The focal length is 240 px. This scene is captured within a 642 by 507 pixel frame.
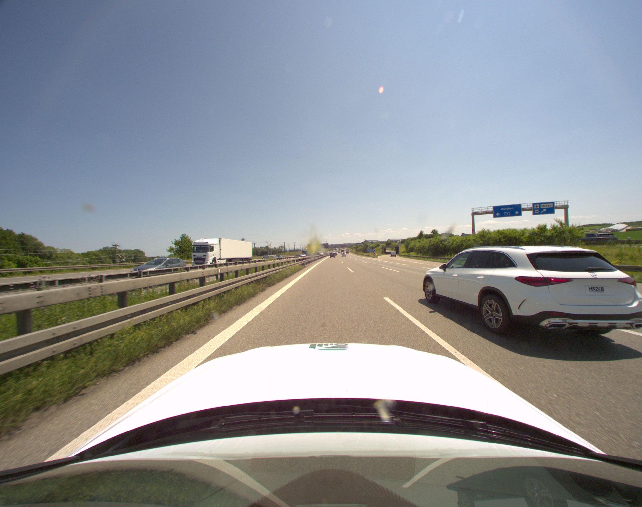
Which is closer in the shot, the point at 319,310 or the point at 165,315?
the point at 165,315

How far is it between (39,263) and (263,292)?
111 feet

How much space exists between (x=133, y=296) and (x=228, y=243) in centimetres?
3346

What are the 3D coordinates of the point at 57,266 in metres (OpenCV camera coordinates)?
(-30.72, 1.60, 27.52)

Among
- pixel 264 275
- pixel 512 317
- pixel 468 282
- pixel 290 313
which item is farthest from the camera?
pixel 264 275

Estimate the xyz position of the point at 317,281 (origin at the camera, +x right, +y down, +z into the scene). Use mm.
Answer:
(-430, 1604, 13435)

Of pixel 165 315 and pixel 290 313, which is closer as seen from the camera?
pixel 165 315

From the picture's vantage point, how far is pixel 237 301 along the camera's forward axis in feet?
23.7

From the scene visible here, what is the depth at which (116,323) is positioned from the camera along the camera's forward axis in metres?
3.53

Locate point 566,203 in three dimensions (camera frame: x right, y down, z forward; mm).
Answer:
(49557, -9930, 49432)

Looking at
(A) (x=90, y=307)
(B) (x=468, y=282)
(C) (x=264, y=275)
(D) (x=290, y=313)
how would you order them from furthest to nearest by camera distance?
(C) (x=264, y=275), (D) (x=290, y=313), (B) (x=468, y=282), (A) (x=90, y=307)

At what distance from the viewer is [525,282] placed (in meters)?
3.76

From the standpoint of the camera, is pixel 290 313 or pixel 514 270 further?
pixel 290 313

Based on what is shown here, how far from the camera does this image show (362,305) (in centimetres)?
704

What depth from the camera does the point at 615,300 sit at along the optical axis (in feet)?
8.89

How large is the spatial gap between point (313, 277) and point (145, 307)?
11668mm

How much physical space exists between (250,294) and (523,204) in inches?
2438

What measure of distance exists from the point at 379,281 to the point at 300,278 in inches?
192

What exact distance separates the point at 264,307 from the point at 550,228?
3332 centimetres

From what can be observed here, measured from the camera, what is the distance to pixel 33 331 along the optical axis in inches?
112

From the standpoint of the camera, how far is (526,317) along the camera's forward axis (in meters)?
3.76

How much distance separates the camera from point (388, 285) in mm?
11381

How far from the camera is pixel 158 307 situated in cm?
452
